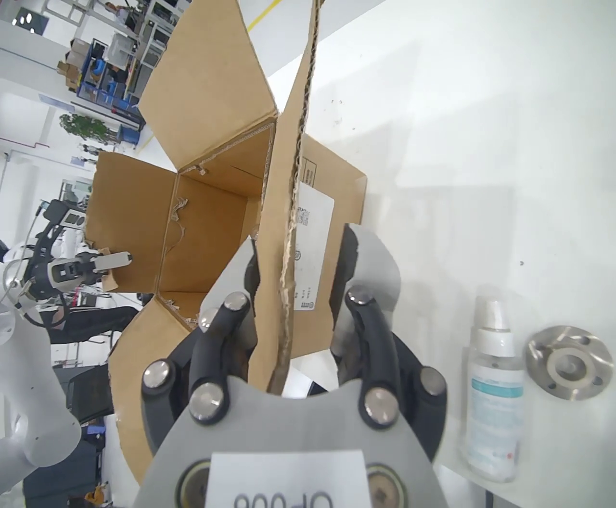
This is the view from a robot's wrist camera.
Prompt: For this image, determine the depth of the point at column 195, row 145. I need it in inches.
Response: The z-distance from the camera to the point at column 195, row 145 is 12.0 in.

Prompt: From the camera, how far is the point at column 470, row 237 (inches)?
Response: The point at column 470, row 237 has a depth from the camera of 8.6 in.

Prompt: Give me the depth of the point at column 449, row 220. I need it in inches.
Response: The estimated depth of the point at column 449, row 220 from the camera is 9.2 in.

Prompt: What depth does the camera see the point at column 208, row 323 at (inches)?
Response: The estimated depth of the point at column 208, row 323 from the camera is 3.1 in.

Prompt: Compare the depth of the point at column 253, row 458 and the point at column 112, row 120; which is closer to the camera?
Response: Weighing the point at column 253, row 458 against the point at column 112, row 120 for camera distance, the nearer is the point at column 253, row 458.

